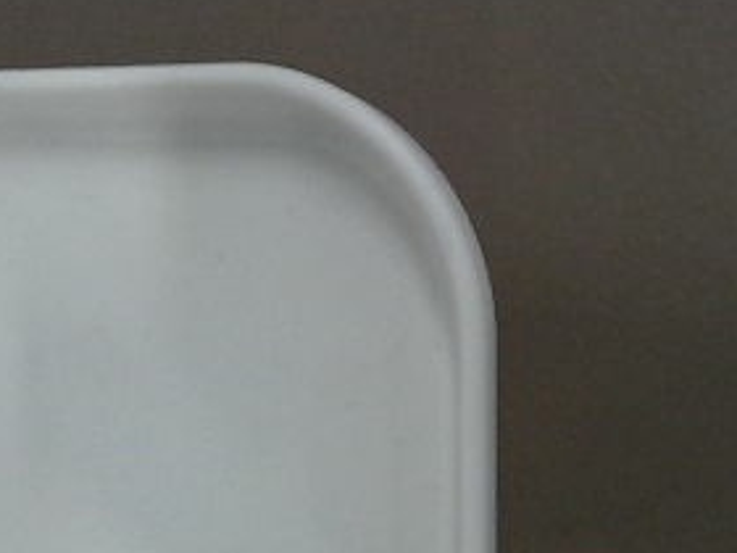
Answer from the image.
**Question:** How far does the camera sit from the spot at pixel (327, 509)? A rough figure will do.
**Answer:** 189 mm.

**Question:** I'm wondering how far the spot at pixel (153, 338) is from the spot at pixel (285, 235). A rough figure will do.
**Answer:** 28 mm.

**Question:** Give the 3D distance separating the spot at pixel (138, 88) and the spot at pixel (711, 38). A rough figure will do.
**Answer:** 89 mm.

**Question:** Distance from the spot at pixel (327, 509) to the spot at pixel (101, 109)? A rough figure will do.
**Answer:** 73 mm.

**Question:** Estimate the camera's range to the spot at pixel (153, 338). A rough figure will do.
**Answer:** 197 mm.

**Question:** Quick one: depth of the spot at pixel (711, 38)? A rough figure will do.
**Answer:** 178 mm.

